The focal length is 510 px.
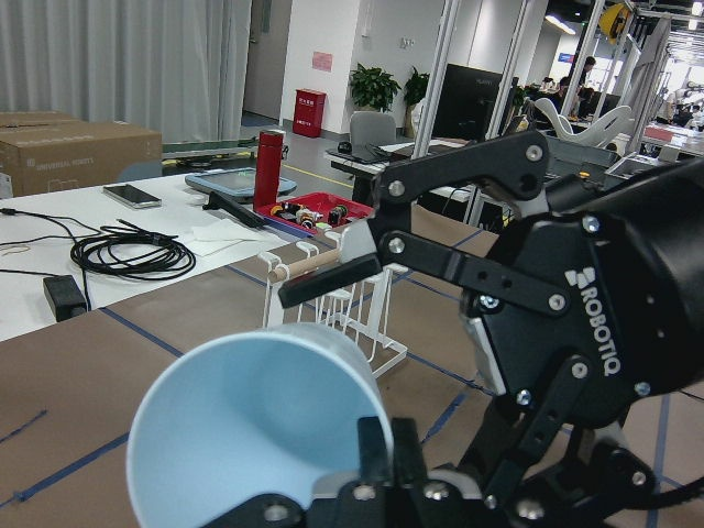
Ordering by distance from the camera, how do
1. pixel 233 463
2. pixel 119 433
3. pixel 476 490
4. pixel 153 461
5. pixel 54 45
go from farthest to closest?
1. pixel 54 45
2. pixel 119 433
3. pixel 233 463
4. pixel 153 461
5. pixel 476 490

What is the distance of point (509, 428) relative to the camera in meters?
0.183

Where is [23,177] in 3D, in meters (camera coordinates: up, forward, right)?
(0.441, 2.534, -1.649)

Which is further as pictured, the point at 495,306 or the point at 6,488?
the point at 6,488

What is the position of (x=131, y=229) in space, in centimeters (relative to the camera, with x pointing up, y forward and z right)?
(8.3, 115.0, -50.3)

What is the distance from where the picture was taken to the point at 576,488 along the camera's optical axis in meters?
0.190

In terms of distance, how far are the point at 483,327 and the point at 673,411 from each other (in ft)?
2.352

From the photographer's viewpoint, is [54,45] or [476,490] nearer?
[476,490]

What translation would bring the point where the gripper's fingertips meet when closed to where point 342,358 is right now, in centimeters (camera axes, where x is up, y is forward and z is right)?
(2.8, 0.0, -1.6)

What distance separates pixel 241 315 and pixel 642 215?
66.7cm

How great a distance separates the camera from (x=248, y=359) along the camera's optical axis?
0.682 feet

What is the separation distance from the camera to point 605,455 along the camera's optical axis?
0.189m

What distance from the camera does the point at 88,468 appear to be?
47.8cm

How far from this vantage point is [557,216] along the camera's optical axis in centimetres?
18.0

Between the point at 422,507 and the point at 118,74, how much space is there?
420.8 centimetres

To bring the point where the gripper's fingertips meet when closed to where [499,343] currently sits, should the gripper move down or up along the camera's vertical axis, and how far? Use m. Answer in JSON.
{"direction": "up", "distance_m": 0.030}

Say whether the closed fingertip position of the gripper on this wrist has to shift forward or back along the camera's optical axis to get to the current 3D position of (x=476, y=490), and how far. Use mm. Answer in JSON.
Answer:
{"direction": "back", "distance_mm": 36}

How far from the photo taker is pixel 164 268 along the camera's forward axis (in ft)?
3.352

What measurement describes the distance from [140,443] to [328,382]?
78 millimetres

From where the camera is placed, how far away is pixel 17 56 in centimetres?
311.2

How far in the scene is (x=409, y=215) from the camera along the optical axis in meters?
0.176

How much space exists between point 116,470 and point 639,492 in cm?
45.6

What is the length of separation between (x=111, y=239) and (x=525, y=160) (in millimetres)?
1074

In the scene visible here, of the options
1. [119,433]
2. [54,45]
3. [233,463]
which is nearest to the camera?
[233,463]

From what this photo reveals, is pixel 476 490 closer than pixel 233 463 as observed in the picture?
Yes

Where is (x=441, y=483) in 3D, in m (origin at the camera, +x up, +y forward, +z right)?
(-0.049, 0.114, 0.019)

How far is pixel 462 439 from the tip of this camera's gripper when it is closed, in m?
0.483
